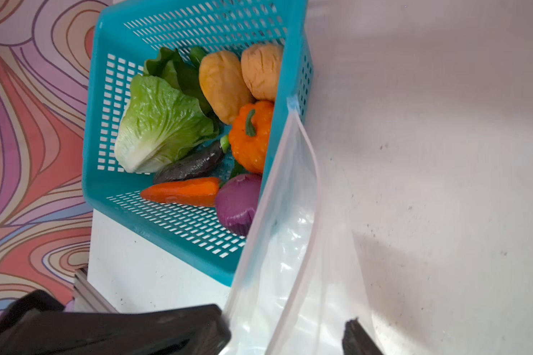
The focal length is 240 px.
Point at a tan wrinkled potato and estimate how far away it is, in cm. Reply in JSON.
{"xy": [223, 85], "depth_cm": 28.4}
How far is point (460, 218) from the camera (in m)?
0.213
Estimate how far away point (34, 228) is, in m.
0.558
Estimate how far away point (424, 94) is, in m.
0.228
